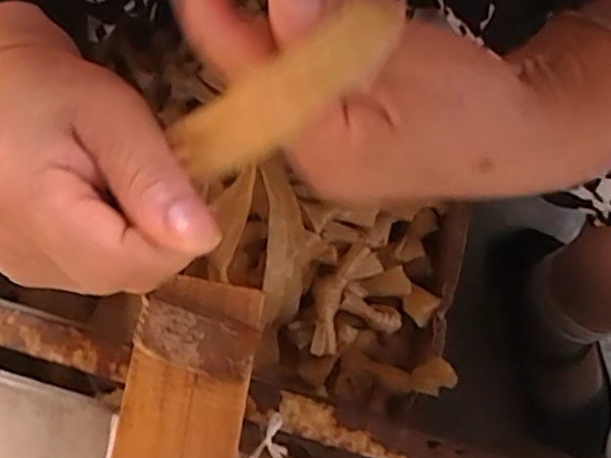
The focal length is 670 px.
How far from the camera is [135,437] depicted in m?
0.321

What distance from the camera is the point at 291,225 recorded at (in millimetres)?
441

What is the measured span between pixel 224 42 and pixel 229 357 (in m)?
0.169

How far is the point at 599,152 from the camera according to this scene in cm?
24.3

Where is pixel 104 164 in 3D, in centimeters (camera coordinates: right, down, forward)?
(-6.5, -2.1, 21.2)

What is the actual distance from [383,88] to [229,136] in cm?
5.0

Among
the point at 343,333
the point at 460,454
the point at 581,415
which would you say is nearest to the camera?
the point at 460,454

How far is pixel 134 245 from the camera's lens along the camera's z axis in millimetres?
205

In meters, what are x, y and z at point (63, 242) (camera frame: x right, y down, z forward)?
(-0.072, 0.004, 0.196)

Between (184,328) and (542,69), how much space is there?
0.191 metres

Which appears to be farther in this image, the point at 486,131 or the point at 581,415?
the point at 581,415

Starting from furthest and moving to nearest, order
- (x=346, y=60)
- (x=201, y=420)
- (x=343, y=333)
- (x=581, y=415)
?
(x=581, y=415), (x=343, y=333), (x=201, y=420), (x=346, y=60)

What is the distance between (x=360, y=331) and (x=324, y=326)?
4.3 cm

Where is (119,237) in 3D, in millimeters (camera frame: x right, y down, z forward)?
(-57, 3, 203)

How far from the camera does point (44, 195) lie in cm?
19.6

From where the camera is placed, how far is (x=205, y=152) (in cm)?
21.6

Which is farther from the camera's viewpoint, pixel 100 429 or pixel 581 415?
pixel 581 415

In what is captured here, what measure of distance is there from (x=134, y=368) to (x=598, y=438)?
56.7cm

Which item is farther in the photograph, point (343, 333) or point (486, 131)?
point (343, 333)

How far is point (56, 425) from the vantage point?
0.340 meters

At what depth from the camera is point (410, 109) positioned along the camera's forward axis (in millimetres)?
206

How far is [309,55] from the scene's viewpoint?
0.194 metres

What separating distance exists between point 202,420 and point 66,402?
0.075m
